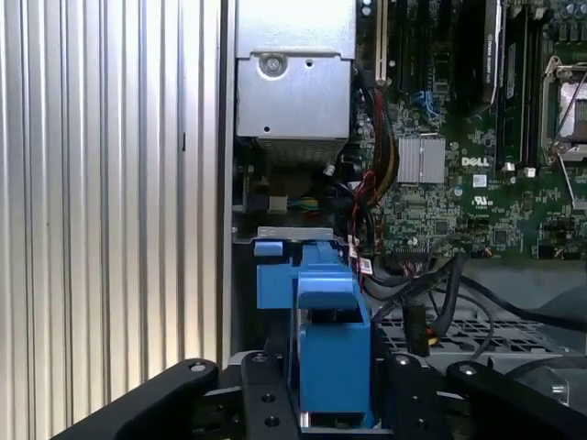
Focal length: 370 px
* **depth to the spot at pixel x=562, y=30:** 34.0 centimeters
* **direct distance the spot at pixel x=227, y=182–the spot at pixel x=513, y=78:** 29.3 centimeters
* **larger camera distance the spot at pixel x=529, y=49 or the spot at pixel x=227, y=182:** the spot at pixel x=529, y=49
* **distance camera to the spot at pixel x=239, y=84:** 19.9 centimeters
